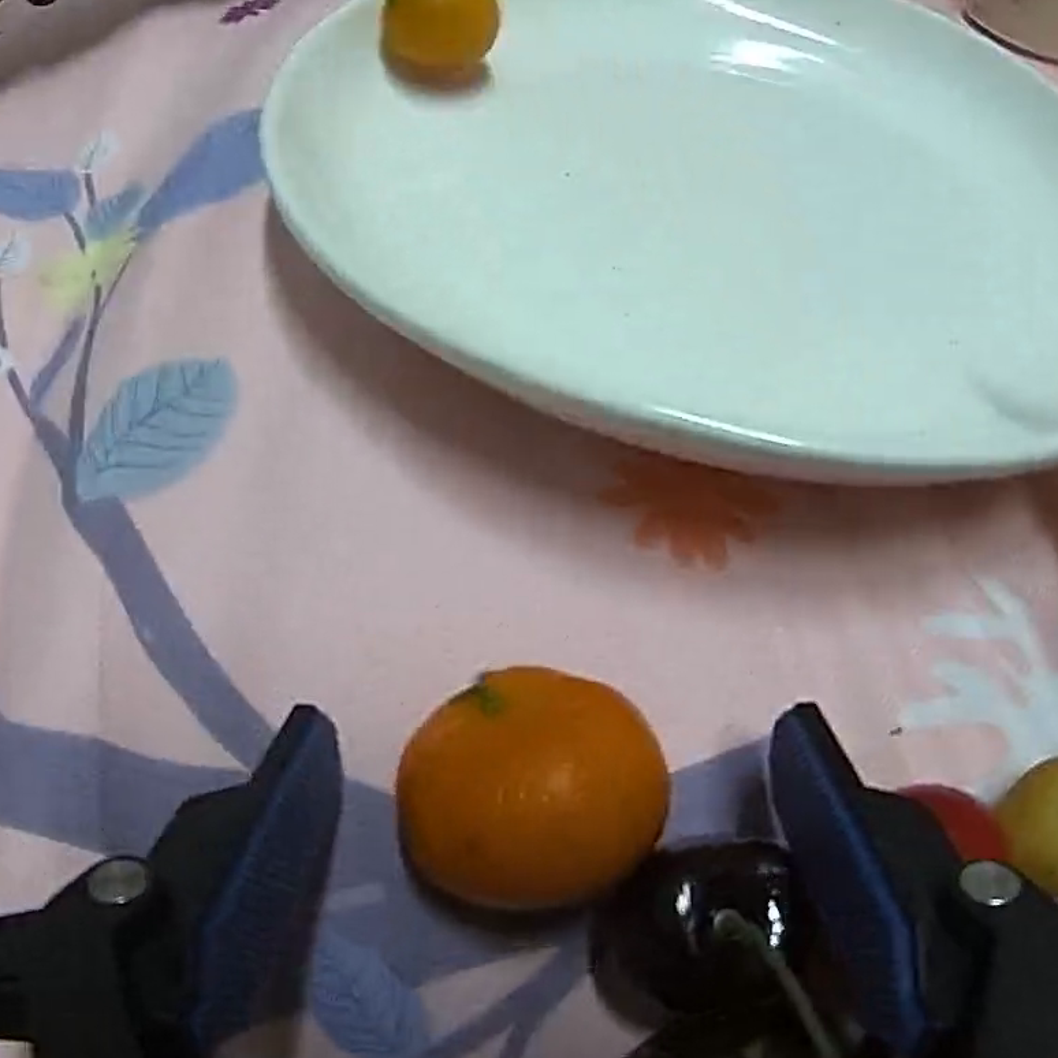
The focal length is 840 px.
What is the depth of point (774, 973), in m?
0.096
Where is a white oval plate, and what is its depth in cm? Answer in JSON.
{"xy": [757, 291], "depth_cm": 19.5}
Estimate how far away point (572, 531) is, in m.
0.159
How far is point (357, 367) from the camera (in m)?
0.178
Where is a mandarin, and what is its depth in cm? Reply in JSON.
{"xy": [535, 790], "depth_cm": 10.2}
